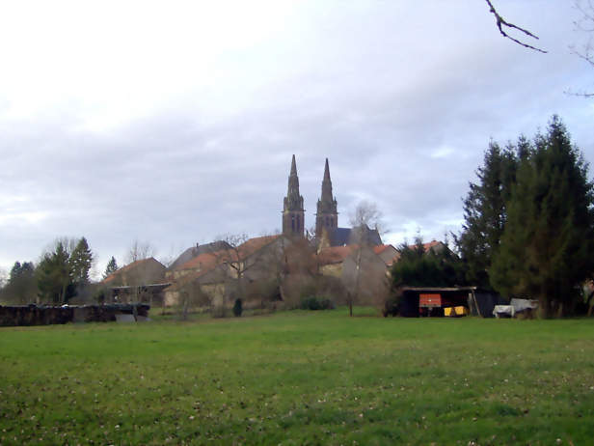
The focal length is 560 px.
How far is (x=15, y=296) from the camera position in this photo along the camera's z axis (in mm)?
63061

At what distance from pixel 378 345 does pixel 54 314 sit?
30718mm

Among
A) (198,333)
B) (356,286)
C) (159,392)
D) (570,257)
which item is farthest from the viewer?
(356,286)

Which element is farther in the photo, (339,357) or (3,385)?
(339,357)

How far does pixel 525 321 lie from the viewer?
101 ft

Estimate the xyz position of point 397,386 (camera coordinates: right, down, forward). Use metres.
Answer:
(1.72, 2.79, 9.57)

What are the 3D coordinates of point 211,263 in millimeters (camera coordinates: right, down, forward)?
(-10556, 4958, 69374)

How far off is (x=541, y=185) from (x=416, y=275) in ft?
37.5

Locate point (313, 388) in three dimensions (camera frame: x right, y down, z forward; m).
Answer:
(0.29, 2.87, 9.73)

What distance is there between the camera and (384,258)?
3019 inches

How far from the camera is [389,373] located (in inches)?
435

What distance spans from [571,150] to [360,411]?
3094 centimetres

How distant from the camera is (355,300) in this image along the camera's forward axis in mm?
53187

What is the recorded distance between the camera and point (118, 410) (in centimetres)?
829

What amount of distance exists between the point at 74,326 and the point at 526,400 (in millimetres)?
33418

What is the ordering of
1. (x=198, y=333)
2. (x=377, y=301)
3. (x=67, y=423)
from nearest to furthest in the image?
(x=67, y=423), (x=198, y=333), (x=377, y=301)

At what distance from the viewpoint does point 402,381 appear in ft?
32.8

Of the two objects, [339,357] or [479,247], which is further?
[479,247]

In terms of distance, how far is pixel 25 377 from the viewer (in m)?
11.3

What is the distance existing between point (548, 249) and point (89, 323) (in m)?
30.8

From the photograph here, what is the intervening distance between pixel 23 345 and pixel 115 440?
1465cm

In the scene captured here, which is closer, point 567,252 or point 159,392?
point 159,392

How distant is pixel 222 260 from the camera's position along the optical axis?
181 feet
